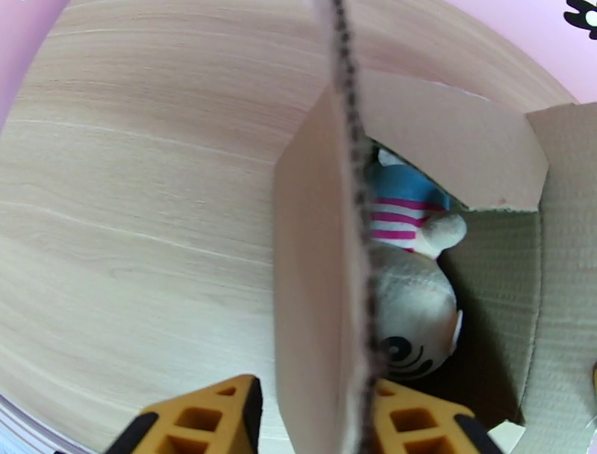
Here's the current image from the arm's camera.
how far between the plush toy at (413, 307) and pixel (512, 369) 89 mm
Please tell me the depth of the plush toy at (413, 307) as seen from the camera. 179 mm
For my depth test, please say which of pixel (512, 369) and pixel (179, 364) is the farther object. Pixel (179, 364)
